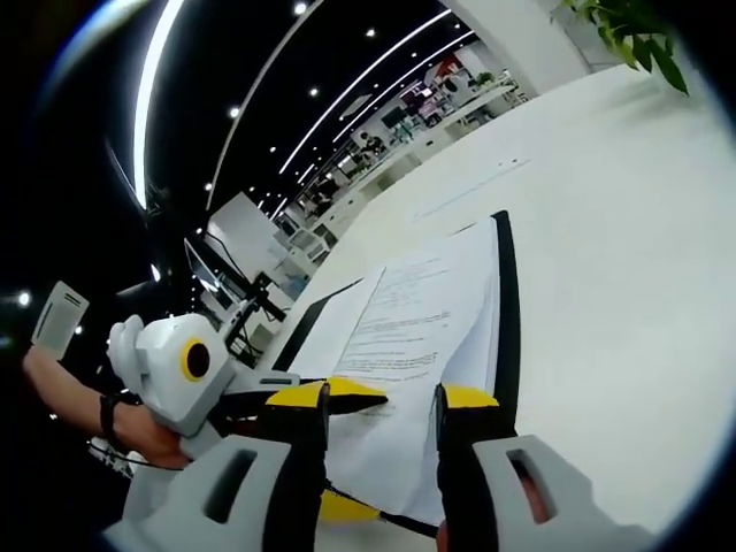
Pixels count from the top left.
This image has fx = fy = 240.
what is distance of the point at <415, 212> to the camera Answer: Approximately 52.1 cm.
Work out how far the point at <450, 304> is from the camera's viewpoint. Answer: Approximately 21.5 cm.
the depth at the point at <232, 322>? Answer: Approximately 54.5 cm.
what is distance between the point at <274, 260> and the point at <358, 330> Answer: Approximately 455.2 cm.
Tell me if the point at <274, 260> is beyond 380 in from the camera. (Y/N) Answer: N.
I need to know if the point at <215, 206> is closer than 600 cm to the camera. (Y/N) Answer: Y.
